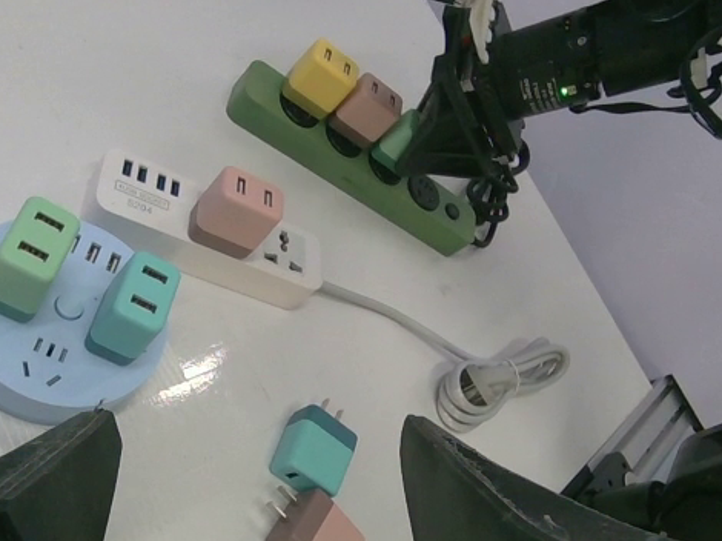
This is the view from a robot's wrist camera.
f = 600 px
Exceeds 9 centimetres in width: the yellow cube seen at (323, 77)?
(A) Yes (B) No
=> B
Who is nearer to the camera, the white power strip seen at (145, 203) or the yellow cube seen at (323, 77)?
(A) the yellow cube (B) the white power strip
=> B
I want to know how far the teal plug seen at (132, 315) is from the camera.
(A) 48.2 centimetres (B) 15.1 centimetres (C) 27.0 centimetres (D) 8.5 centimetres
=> C
